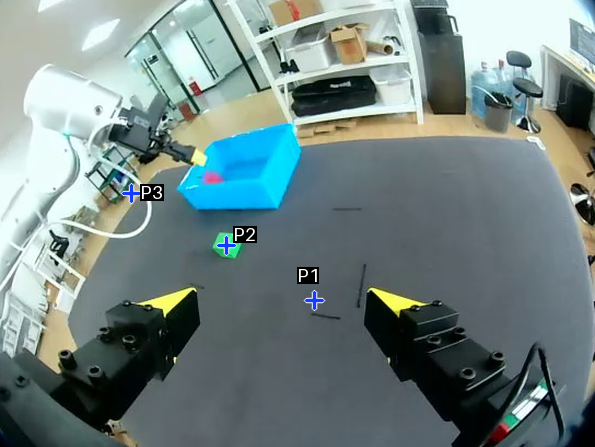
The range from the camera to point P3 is 2.881 meters.
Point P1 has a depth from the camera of 0.277 meters.
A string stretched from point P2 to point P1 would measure 0.162 meters.
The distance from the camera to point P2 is 0.351 meters.
